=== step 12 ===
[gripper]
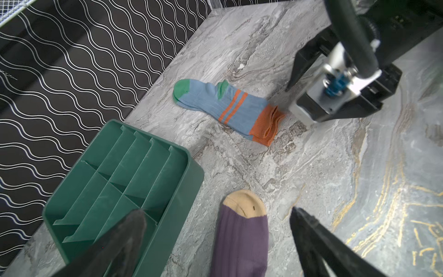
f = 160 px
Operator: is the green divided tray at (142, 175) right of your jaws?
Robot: no
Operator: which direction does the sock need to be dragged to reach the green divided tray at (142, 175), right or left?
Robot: left
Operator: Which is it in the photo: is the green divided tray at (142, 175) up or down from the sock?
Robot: up
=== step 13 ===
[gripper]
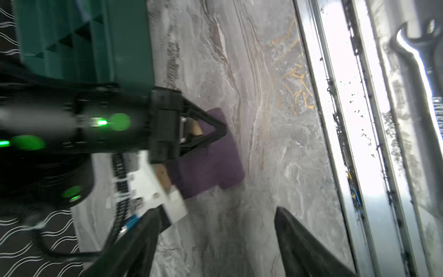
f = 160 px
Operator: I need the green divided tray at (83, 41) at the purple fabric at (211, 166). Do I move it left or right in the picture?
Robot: right
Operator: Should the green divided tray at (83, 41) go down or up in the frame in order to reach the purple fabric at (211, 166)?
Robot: down
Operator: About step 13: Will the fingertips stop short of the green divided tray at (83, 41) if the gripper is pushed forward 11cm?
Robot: yes
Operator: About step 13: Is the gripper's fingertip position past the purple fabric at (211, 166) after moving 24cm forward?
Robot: yes
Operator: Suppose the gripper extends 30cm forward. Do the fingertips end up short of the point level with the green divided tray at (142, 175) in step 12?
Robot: no
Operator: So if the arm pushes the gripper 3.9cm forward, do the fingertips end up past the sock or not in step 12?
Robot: no
